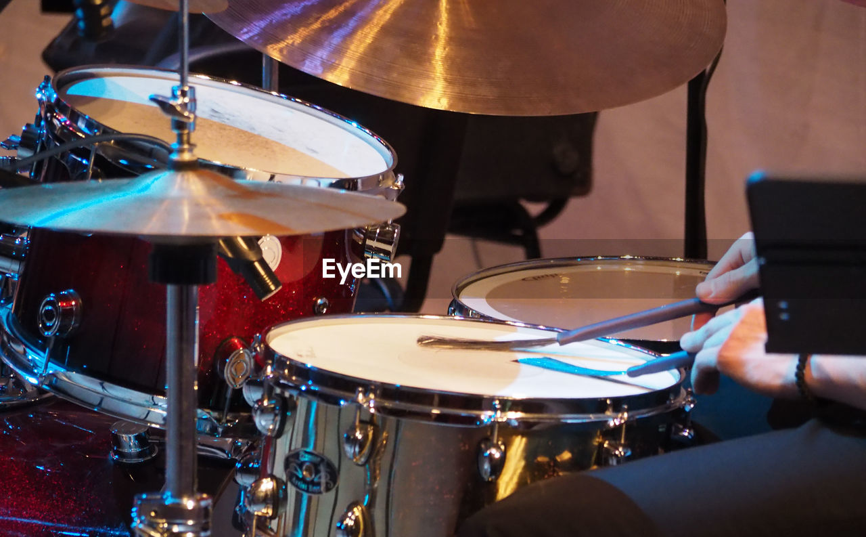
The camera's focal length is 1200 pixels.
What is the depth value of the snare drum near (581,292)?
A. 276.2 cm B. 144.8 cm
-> B. 144.8 cm
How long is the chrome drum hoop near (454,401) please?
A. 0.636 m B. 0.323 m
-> B. 0.323 m
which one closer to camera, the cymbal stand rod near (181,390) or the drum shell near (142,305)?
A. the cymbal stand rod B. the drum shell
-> A. the cymbal stand rod
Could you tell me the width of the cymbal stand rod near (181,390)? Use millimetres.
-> 19 mm.
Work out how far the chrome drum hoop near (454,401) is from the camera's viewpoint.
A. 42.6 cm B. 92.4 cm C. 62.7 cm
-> B. 92.4 cm
